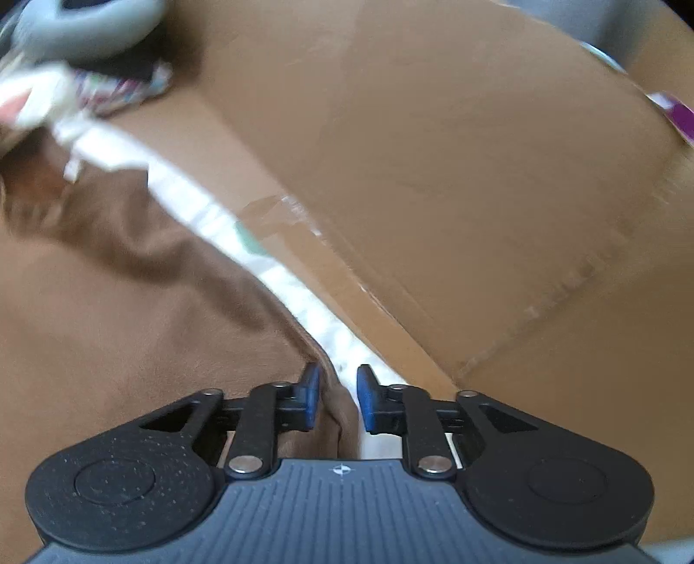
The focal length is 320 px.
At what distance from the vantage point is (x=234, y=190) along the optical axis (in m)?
0.27

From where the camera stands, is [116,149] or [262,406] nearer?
[262,406]

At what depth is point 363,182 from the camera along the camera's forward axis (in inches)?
8.01

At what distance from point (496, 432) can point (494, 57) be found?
5.84 inches

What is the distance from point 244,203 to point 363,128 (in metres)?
0.13

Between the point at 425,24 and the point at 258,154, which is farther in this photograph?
the point at 258,154

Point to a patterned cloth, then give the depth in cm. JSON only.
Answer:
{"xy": [121, 86], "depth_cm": 29.7}

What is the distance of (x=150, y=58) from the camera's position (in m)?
0.33

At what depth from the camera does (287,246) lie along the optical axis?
0.816ft

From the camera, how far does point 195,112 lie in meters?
0.34

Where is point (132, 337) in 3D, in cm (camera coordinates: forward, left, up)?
(14.6, 11.5, -2.3)

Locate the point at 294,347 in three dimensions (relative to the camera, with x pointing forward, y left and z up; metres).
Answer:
(0.173, 0.027, -0.028)

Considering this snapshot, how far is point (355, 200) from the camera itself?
217 mm

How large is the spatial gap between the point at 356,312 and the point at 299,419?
148 mm

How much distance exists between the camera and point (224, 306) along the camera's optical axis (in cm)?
17.5

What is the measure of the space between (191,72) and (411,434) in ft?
1.70

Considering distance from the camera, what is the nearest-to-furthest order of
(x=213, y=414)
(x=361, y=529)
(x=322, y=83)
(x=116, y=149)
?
(x=361, y=529) < (x=213, y=414) < (x=322, y=83) < (x=116, y=149)

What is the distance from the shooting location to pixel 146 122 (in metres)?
0.31
